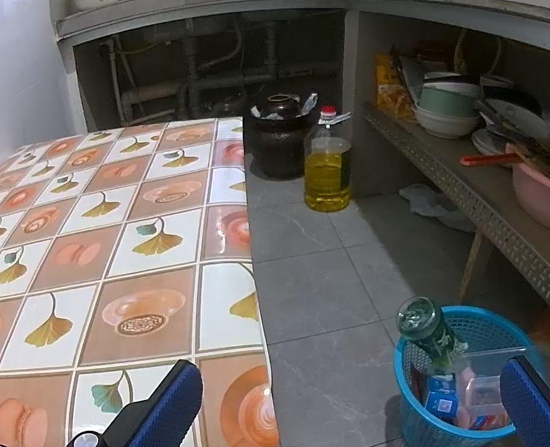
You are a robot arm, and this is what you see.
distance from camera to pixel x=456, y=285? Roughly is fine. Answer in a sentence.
I'd say 90 centimetres.

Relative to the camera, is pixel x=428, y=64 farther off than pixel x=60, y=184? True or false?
True.

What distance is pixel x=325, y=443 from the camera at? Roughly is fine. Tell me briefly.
About 61 centimetres.

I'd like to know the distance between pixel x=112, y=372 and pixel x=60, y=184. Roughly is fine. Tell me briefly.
~41 centimetres

